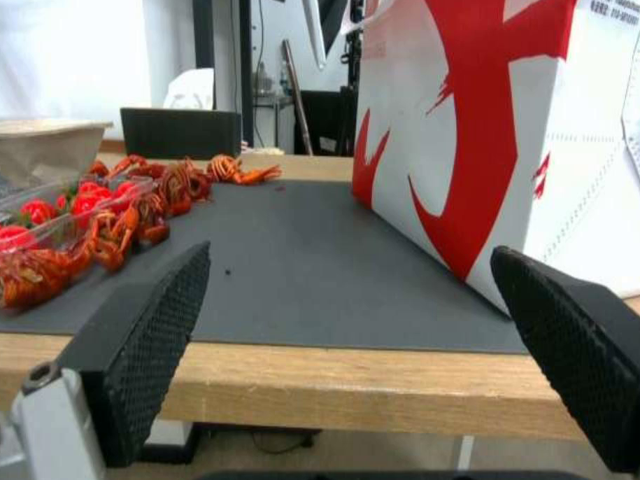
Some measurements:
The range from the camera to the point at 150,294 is 9.1 cm.
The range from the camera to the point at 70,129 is 46.4 cm.
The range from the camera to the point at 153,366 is 8.7 cm.
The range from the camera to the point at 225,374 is 19.1 cm.
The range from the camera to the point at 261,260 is 31.5 cm.
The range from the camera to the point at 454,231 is 28.4 cm.
